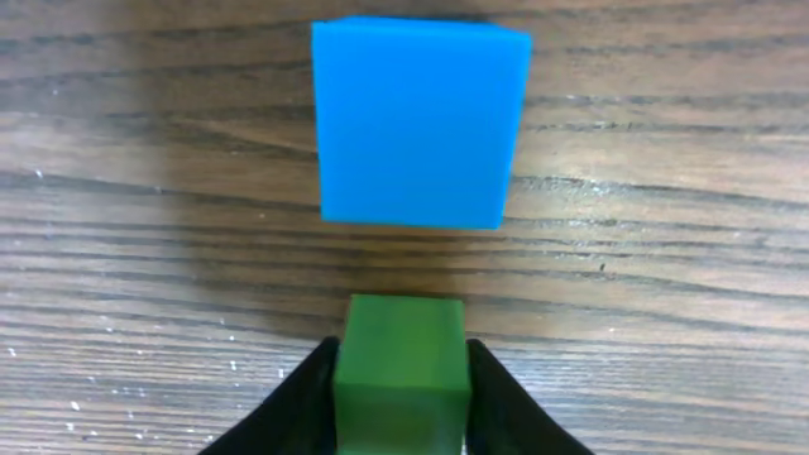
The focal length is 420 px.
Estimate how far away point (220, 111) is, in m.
0.082
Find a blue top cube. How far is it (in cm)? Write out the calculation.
Location: (420, 80)
Opposite edges: (318, 117), (517, 129)
Size in the image = √((517 − 318)² + (129 − 117)²) = 199 px
Real size ≈ 2.7 cm
Distance from the camera = focal length × real size / size in the image = 420 × 2.7 / 199 = 5.7 cm
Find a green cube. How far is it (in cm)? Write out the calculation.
Location: (402, 391)
Opposite edges: (335, 374), (468, 374)
Size in the image = 468 − 335 = 133 px
Real size ≈ 2.5 cm
Distance from the camera = focal length × real size / size in the image = 420 × 2.5 / 133 = 7.9 cm
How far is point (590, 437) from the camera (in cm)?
12.2
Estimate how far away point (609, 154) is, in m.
0.082
